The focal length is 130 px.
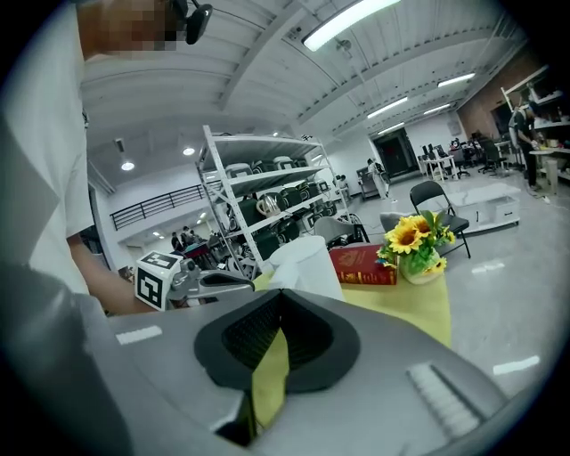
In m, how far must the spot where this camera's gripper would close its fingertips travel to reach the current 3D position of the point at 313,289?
0.180

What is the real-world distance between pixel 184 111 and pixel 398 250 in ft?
7.749

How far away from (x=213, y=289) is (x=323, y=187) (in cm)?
220.8

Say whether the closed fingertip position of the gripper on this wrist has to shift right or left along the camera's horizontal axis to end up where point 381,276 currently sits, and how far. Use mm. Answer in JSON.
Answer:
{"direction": "right", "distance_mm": 294}

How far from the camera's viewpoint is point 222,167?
1.012m

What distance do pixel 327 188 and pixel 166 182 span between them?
7.087m

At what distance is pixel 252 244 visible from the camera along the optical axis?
1.079 metres

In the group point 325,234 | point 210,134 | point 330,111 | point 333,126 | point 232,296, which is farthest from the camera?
point 333,126

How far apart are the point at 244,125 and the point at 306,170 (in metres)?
1.542

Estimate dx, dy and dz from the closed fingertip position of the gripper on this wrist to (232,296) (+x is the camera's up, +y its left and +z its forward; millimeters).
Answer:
(-60, 69, 79)

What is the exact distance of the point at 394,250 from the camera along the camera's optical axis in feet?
0.913

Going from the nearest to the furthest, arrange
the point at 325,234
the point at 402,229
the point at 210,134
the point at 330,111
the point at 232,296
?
the point at 232,296 → the point at 402,229 → the point at 210,134 → the point at 325,234 → the point at 330,111

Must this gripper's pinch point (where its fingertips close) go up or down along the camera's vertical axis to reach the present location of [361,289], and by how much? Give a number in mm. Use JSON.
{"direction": "down", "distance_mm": 157}

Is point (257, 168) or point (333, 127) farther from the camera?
point (333, 127)

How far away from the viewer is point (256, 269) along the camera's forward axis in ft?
4.107

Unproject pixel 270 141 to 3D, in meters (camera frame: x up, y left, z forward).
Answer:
(0.948, 0.144, 1.427)

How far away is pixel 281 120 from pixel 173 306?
10.574 ft

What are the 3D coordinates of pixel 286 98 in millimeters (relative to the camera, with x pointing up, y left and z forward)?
(2319, -68, 1990)

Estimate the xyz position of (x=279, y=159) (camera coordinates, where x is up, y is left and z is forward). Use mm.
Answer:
(821, 46, 1669)

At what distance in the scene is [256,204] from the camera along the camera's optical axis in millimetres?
1275

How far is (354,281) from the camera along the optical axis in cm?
39.5

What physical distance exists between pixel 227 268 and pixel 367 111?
17.838 ft

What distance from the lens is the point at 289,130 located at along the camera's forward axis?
101.86 inches

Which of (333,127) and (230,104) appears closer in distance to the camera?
(230,104)

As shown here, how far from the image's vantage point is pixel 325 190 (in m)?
2.154

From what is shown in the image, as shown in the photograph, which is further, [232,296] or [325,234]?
[325,234]

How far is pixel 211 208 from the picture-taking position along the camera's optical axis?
1448 millimetres
